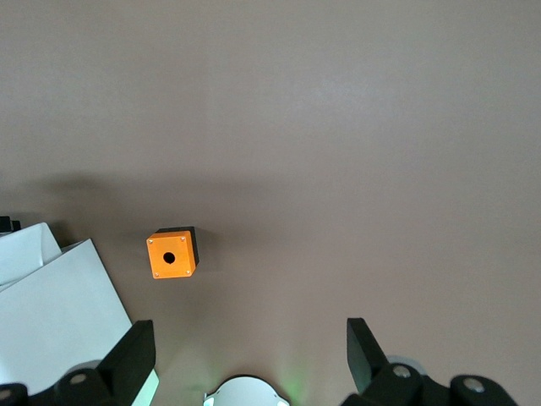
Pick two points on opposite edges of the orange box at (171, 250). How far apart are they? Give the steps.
True size ≈ 9.0 cm
Edge pixels: (170, 228), (174, 276)
Apparent size = √((174 - 170)² + (276 - 228)²) = 48 px
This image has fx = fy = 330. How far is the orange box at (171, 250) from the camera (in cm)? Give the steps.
Distance = focal length × true size / apparent size = 330 × 9.0 / 48 = 61.9 cm
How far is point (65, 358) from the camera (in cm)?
49.5
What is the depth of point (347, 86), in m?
0.573
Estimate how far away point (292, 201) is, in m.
0.625
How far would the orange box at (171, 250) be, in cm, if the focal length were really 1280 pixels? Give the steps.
Distance = focal length × true size / apparent size = 1280 × 9.0 / 48 = 240.0 cm
